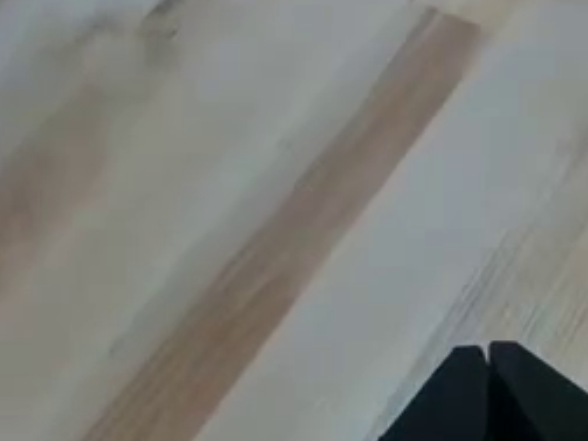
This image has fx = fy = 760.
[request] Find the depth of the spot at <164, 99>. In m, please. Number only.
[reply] 0.301
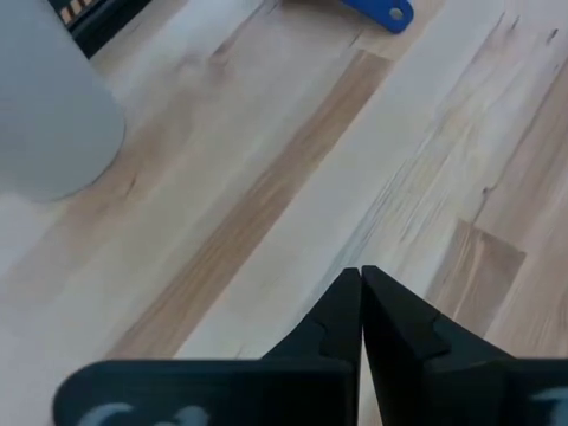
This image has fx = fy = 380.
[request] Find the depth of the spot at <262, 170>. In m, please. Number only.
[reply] 0.254
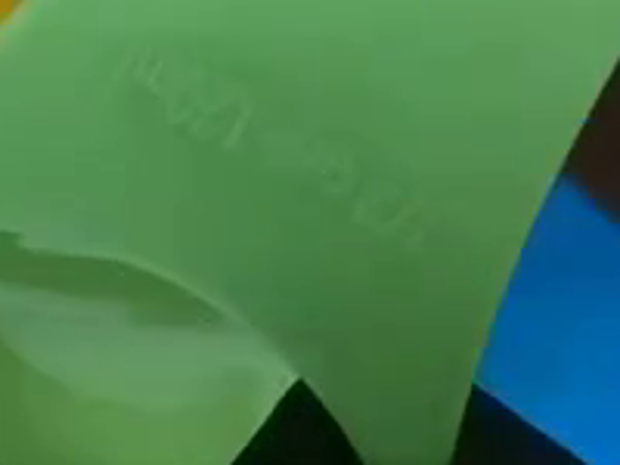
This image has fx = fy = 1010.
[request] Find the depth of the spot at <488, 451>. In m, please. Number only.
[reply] 0.080
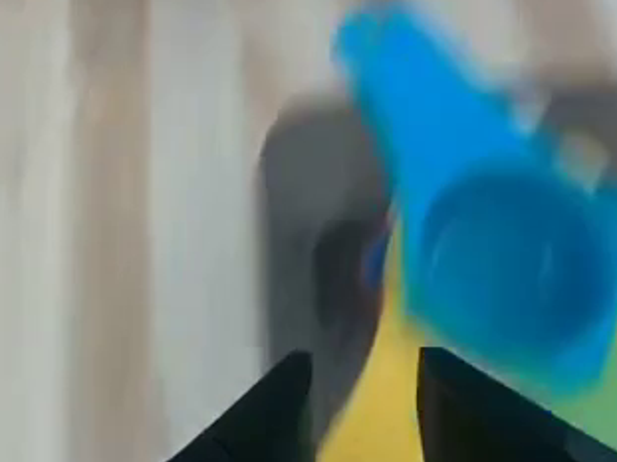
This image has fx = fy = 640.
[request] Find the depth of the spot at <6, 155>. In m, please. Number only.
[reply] 0.312
